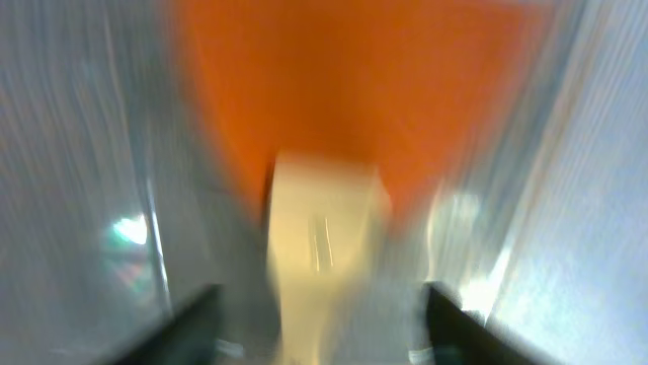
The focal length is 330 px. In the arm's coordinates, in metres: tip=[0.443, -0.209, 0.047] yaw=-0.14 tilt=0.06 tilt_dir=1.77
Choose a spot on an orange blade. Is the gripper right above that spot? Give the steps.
Orange blade: pixel (353, 91)
Spot straight below the gripper: (325, 219)
Gap right in the image ≈ 0.010 m
Gap up in the image ≈ 0.053 m
Image right, in the arm's axes = (cos(yaw), sin(yaw)) = (cos(-0.14), sin(-0.14)) = (0.990, -0.140)
Image up, in the arm's axes = (-sin(yaw), cos(yaw)) = (0.140, 0.990)
Move = gap right × image right + gap up × image up = 0.010 × (0.990, -0.140) + 0.053 × (0.140, 0.990) = (0.017, 0.051) m
New position = tip + move = (0.443, -0.209) + (0.017, 0.051) = (0.460, -0.158) m
Distance to move = √(0.017² + 0.051²) = 0.054 m
Lined up (within 0.02 m)? 0.054 ≥ 0.02, so no
